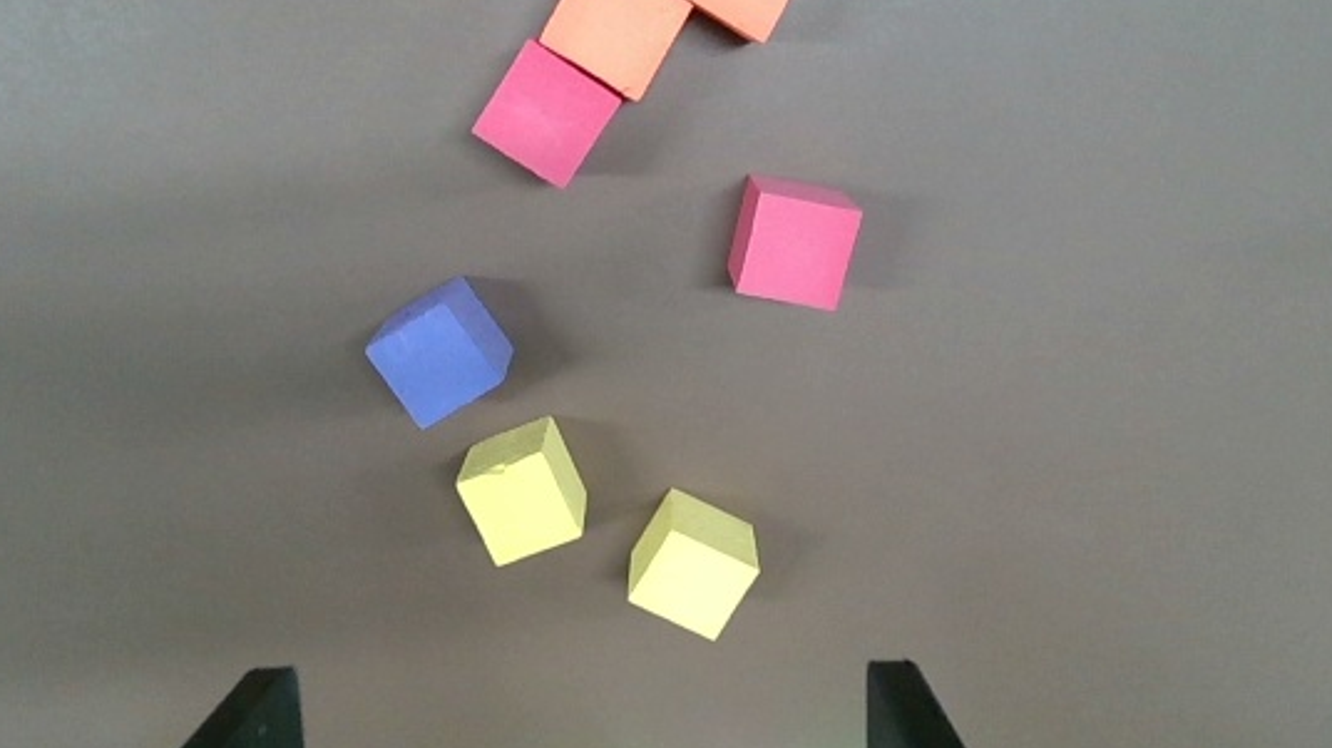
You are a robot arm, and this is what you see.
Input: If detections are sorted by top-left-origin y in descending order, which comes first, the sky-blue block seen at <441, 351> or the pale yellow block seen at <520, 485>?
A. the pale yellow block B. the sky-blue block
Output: A. the pale yellow block
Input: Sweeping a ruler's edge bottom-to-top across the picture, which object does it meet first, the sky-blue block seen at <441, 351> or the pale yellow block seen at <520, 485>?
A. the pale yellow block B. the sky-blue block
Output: A. the pale yellow block
